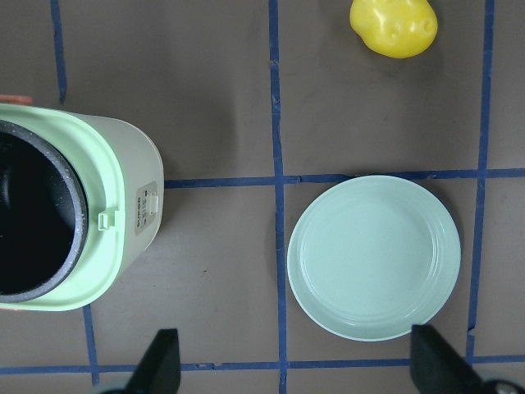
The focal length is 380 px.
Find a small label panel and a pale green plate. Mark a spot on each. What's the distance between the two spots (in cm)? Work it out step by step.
Small label panel: pixel (146, 209), depth ≈ 35.5 cm
Pale green plate: pixel (373, 257), depth ≈ 45.8 cm
Offset in the image plane ≈ 24.9 cm
Depth offset = 45.8 - 35.5 = 10.3 cm
Distance = sqrt(offset in the image plane^2 + depth offset^2) = sqrt(24.9^2 + 10.3^2) = 26.9 cm
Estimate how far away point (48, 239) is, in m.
0.385
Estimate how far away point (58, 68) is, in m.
0.432
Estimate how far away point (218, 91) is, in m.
0.433
